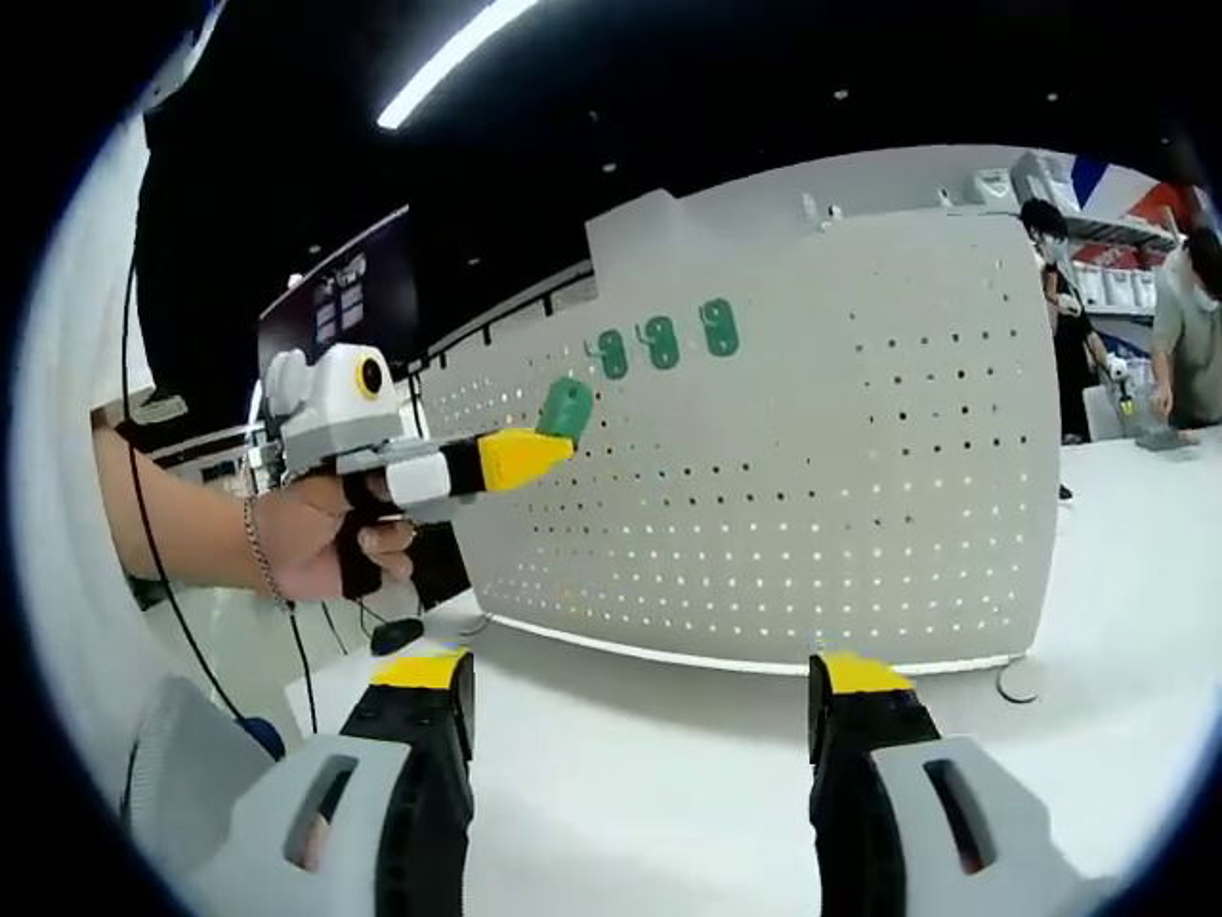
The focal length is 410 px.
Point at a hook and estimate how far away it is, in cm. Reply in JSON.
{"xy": [566, 407], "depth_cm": 20.7}
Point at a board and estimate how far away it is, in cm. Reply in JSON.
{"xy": [800, 459], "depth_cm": 29.3}
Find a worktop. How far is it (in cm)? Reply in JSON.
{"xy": [629, 765], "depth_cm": 26.6}
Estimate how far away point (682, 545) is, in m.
0.366
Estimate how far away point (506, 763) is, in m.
0.277
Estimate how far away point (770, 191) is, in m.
2.210
